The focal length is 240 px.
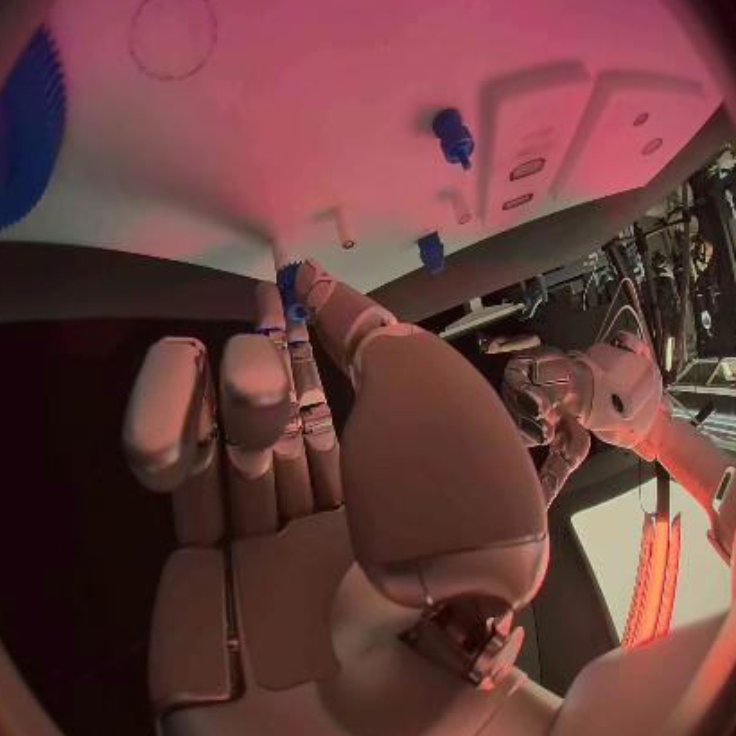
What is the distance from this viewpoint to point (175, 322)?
0.600ft

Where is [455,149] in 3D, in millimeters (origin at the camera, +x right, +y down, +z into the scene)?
(37, -73, 83)

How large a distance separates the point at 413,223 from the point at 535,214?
0.133 m

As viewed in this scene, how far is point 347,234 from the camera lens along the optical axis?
0.125 meters

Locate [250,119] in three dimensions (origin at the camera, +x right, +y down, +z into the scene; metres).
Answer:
(-0.039, -0.068, 0.059)

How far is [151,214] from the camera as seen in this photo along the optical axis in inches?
2.77

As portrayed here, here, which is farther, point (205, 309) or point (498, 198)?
point (205, 309)

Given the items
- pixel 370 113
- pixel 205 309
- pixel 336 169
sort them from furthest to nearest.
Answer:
pixel 205 309 → pixel 336 169 → pixel 370 113

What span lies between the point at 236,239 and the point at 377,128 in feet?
0.290

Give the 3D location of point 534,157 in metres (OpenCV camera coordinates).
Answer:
(0.095, -0.095, 0.099)

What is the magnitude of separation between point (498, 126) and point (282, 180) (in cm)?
10.0

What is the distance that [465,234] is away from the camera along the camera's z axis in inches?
7.99

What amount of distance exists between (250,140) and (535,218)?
0.254 m

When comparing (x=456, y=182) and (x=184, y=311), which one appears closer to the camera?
(x=456, y=182)

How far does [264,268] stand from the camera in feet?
0.521

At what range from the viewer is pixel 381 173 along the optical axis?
4.27 inches

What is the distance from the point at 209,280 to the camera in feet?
0.510

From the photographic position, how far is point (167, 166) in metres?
0.057

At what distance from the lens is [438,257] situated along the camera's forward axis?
18.6 centimetres

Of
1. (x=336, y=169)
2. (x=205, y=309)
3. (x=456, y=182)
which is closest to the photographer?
(x=336, y=169)

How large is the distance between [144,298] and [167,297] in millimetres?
19

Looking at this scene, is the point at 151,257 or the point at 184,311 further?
the point at 184,311

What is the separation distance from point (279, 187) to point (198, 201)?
37mm
